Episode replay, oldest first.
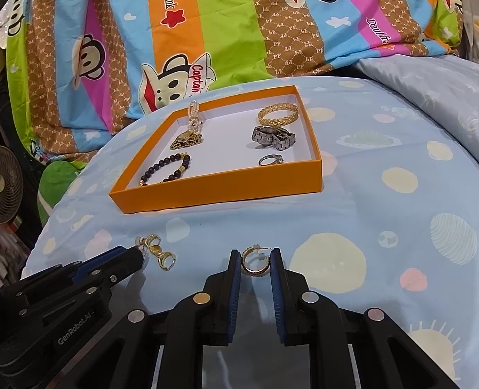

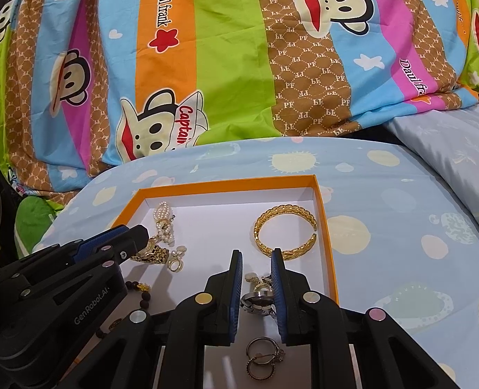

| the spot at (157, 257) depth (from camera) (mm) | 181 |
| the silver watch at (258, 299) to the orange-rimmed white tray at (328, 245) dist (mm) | 58 |
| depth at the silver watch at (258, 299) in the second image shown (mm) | 119 |
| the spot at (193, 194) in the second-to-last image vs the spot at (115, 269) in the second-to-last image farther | spot at (193, 194) in the second-to-last image |
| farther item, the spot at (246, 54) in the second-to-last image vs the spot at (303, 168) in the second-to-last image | spot at (246, 54) in the second-to-last image |
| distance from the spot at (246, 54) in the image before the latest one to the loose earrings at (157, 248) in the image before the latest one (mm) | 475 |
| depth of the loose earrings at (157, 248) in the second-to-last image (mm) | 167 |
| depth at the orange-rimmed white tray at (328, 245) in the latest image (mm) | 133 |
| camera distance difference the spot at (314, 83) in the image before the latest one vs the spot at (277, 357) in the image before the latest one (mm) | 277 |
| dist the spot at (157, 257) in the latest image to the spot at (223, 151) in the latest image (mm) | 206 |
